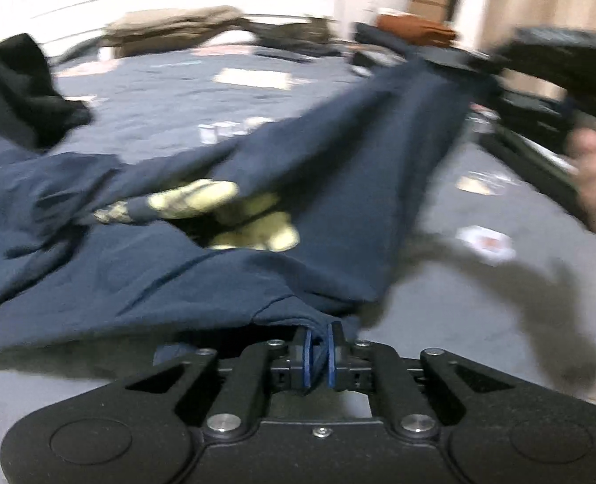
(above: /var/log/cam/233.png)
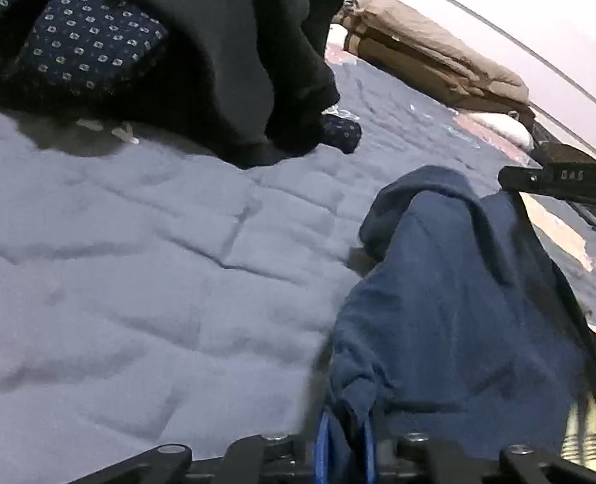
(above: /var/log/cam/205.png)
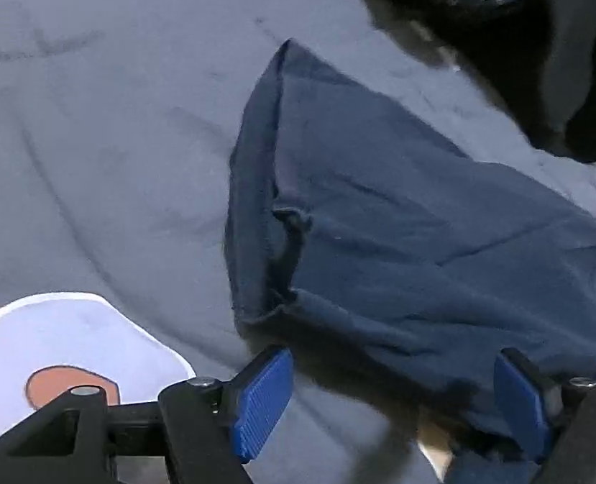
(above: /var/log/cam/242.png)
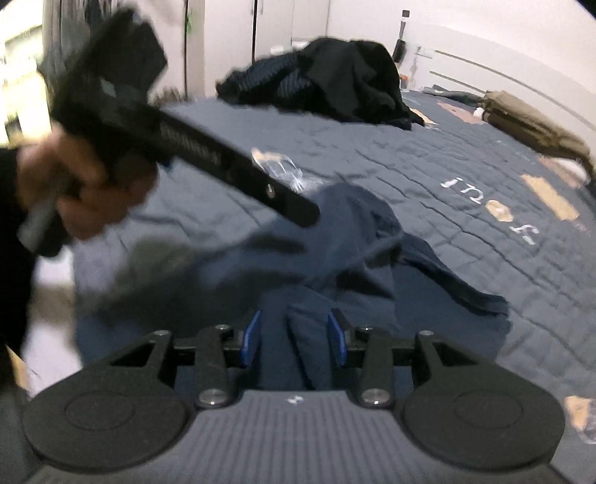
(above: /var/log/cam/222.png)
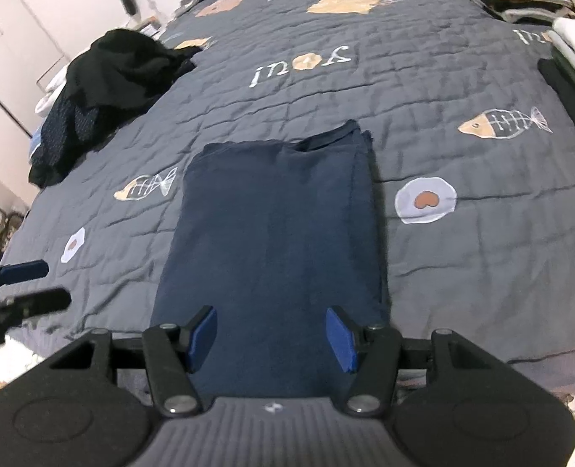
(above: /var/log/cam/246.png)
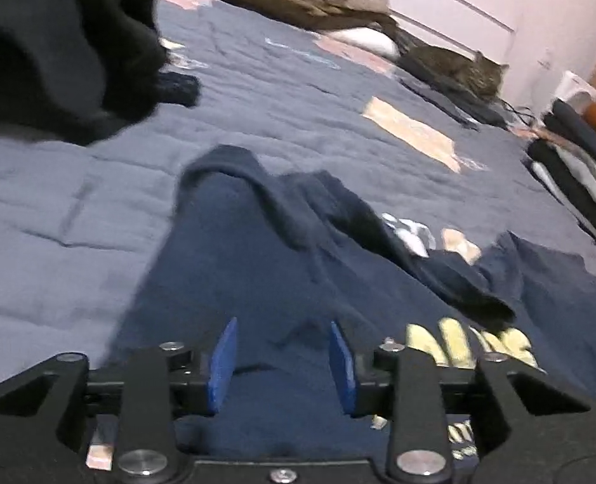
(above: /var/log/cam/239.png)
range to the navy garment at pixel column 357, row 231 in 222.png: 25.6 cm
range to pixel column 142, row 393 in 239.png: 8.5 cm
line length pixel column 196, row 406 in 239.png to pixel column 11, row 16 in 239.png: 33.5 cm
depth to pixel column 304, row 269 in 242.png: 17.9 cm
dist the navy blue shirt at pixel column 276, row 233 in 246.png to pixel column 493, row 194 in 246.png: 23.7 cm
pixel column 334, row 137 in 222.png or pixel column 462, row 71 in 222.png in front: Pixel column 334, row 137 in 222.png
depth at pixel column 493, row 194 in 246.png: 28.0 cm
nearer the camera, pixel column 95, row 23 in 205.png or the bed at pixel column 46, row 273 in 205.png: The bed at pixel column 46, row 273 in 205.png
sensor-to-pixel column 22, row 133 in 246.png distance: 149.0 cm
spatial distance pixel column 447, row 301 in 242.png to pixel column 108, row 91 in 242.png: 14.5 cm
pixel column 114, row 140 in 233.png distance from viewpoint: 46.6 cm
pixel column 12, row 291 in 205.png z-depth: 18.4 cm
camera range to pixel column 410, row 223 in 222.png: 33.7 cm
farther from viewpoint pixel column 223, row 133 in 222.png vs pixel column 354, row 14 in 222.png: Pixel column 354, row 14 in 222.png
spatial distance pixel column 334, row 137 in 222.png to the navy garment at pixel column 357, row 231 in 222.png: 33.8 cm
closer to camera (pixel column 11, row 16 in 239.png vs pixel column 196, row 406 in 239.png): Pixel column 196, row 406 in 239.png
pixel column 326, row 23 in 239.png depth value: 129.9 cm
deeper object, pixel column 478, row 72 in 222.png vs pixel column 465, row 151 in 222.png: Pixel column 478, row 72 in 222.png
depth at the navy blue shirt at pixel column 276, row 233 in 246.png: 30.9 cm
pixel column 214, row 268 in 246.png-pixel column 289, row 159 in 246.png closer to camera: Pixel column 214, row 268 in 246.png
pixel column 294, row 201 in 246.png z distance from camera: 32.5 cm
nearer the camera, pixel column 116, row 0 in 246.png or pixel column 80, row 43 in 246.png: Pixel column 116, row 0 in 246.png
